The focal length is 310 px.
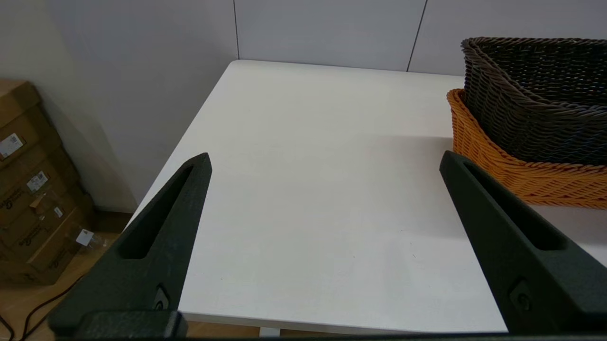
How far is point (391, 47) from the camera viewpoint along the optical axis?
68.1 cm

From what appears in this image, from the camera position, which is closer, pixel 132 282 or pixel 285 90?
pixel 132 282

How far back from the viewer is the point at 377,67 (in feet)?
2.342

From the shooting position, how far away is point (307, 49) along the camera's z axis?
2.264ft

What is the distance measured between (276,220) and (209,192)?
0.096 m

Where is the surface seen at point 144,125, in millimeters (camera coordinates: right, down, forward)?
(-456, -138, 846)

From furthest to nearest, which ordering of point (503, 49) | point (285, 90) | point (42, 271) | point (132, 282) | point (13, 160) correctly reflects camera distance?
1. point (42, 271)
2. point (13, 160)
3. point (285, 90)
4. point (503, 49)
5. point (132, 282)

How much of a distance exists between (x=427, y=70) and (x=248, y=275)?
0.635 meters

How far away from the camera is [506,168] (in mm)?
328

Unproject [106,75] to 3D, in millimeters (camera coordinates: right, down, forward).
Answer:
(-495, -244, 745)

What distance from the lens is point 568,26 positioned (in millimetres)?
641

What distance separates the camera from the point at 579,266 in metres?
0.069

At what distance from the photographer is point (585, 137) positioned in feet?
1.030

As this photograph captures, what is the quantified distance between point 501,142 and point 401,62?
0.416 meters

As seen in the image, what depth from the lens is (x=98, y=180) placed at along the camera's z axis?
1037 millimetres

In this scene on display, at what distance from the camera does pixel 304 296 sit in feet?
0.968

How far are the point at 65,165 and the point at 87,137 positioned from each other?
0.137m

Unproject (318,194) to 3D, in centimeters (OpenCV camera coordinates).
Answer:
(1.4, 2.6, 39.9)

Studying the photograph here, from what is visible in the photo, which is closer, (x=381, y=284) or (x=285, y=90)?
(x=381, y=284)

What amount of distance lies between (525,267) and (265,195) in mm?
334

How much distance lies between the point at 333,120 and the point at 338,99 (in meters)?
0.077

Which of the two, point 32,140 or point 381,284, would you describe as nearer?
point 381,284

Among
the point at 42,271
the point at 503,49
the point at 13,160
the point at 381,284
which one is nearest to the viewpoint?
the point at 381,284
